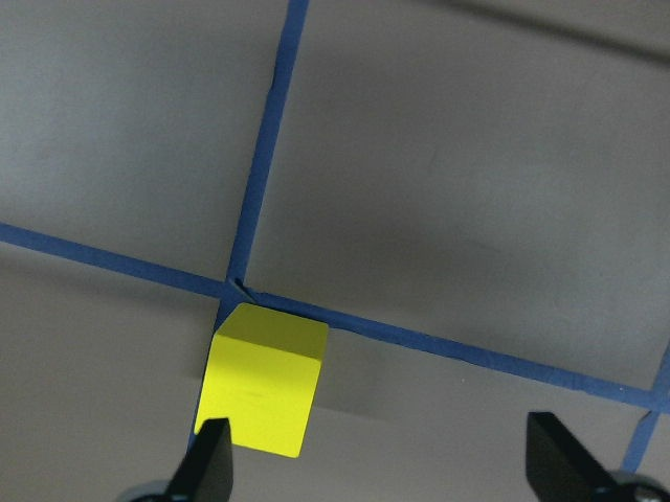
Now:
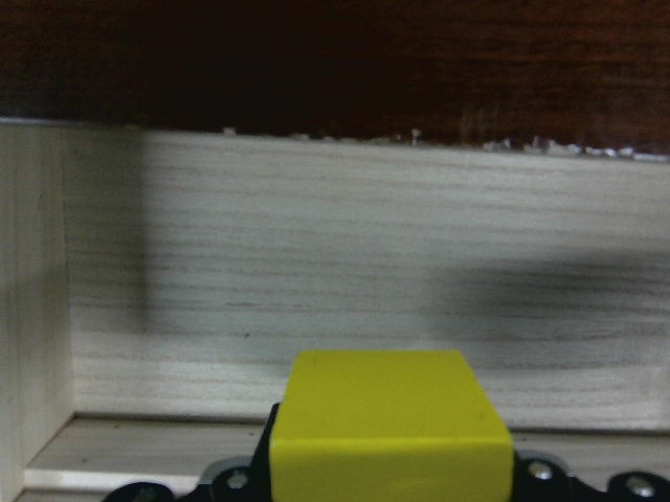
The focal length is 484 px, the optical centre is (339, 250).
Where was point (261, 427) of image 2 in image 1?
out of view
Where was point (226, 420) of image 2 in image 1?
out of view
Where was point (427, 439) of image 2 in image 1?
moved
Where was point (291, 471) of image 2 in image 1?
moved
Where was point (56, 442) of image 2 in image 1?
out of view
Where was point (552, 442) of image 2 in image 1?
out of view
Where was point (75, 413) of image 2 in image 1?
out of view
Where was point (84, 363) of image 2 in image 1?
out of view
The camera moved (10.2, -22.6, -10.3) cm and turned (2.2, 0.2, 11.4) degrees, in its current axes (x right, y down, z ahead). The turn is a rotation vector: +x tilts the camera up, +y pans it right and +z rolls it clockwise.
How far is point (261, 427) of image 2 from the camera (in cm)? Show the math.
Same point in image 1: out of view, so can't triangulate
Estimated depth ≈ 17.3 cm
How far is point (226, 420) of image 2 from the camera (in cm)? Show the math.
Same point in image 1: out of view, so can't triangulate
Estimated depth ≈ 17.3 cm
